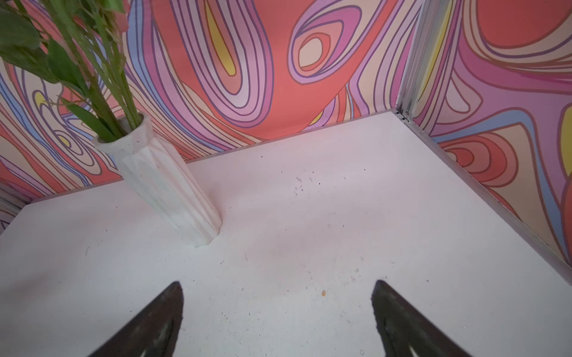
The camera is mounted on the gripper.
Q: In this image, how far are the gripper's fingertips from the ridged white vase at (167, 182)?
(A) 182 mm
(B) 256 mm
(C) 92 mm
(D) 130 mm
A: B
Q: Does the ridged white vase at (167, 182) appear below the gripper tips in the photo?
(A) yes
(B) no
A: B
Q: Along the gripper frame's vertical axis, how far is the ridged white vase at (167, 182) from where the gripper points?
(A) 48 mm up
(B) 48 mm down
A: B
